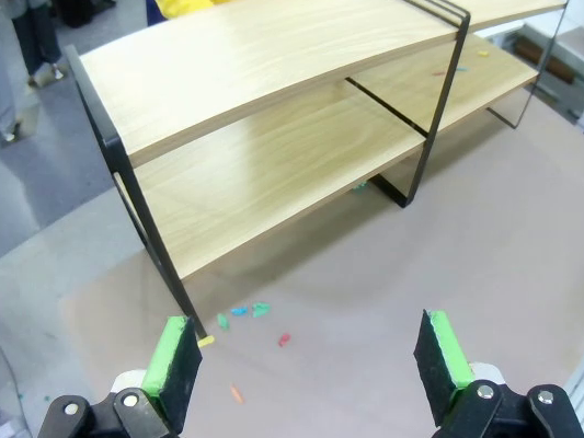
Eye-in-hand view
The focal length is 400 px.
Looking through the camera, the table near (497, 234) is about 64.1cm away.
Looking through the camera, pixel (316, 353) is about 52.3cm away.
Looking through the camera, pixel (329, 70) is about 33.6cm away.
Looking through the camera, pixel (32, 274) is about 128.5cm away.
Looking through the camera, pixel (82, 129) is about 189.0cm away.
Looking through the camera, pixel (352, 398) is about 48.4cm away.
